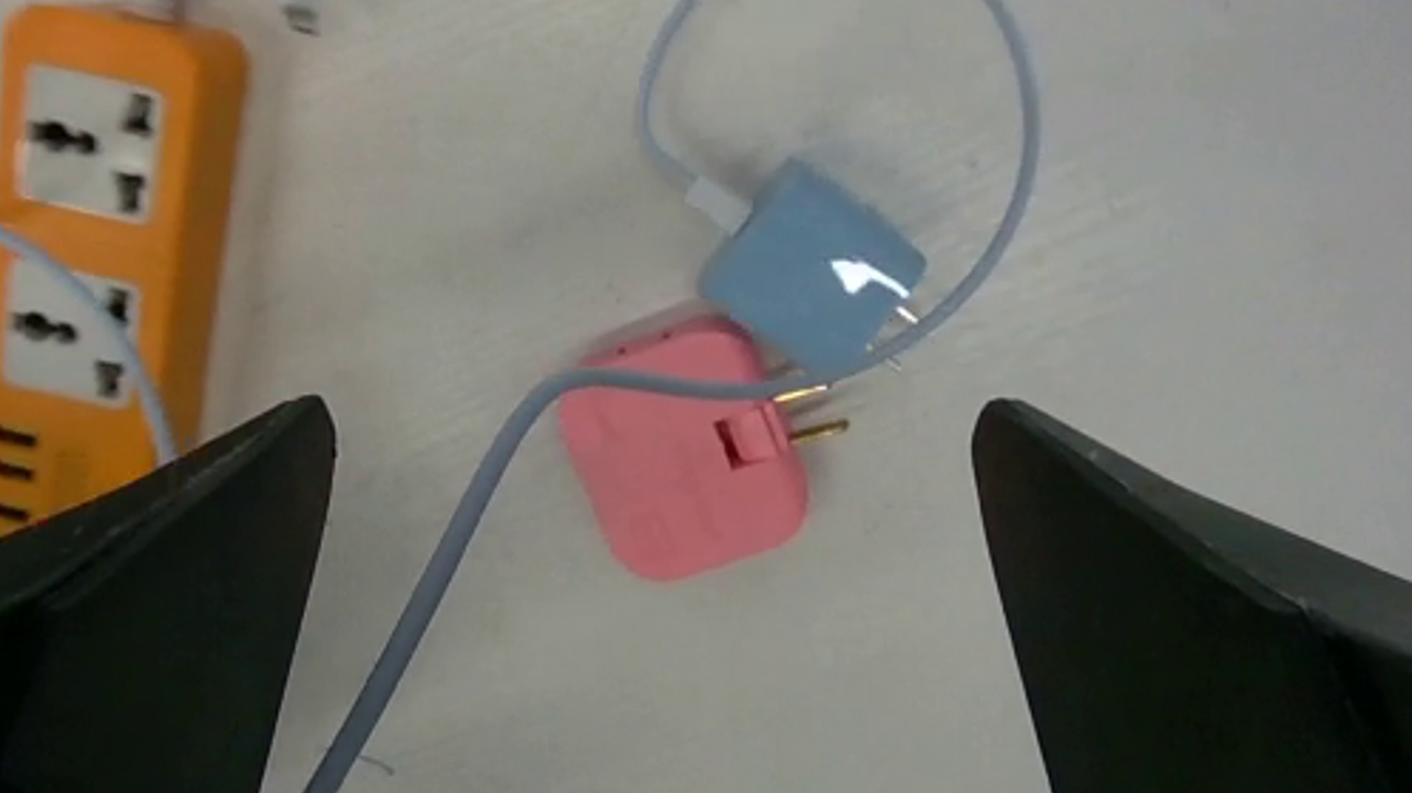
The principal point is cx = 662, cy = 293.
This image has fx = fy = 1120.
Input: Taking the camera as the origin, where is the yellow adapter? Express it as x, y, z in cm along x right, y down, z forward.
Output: -13.2, -4.5, 26.9
